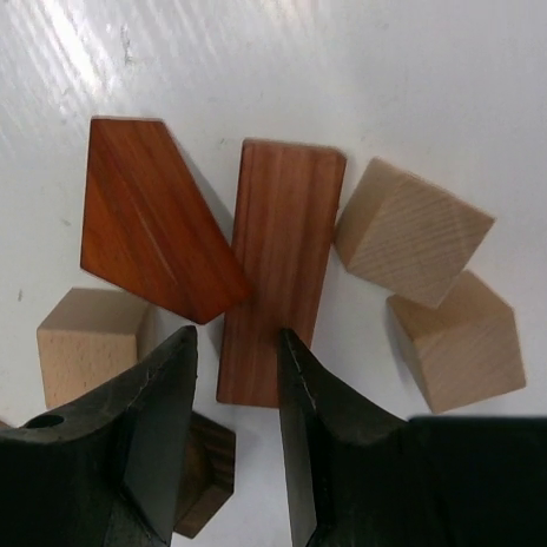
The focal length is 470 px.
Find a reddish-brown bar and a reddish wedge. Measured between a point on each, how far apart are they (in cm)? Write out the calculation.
Reddish-brown bar: pixel (278, 271), depth ≈ 14.0 cm
Reddish wedge: pixel (155, 236), depth ≈ 12.0 cm
Difference in the image plane ≈ 3.4 cm
Depth difference = 14.0 - 12.0 = 2.0 cm
Straight-line distance = √(difference in the image plane² + depth difference²) = √(3.4² + 2.0²) = 3.9 cm
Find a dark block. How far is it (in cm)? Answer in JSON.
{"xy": [202, 473], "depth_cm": 16.4}
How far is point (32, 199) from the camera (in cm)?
14.7
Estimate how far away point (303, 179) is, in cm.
13.0
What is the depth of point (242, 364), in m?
0.155
